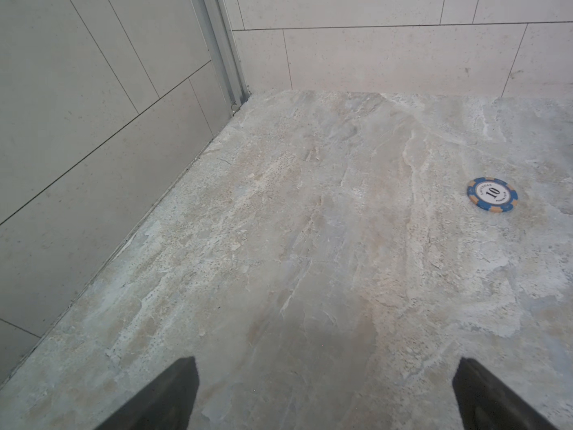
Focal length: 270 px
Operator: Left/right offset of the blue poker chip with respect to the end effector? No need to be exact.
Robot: Approximately 154 mm right.
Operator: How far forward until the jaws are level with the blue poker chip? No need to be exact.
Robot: Around 166 mm to go.
